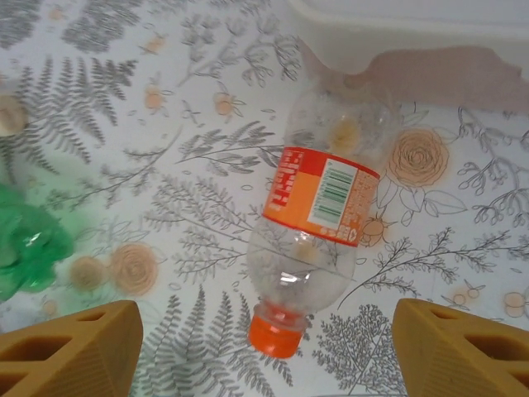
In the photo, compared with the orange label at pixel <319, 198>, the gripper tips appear lower.
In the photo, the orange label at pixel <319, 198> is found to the right of the gripper.
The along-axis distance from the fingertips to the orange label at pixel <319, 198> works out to 8 cm.
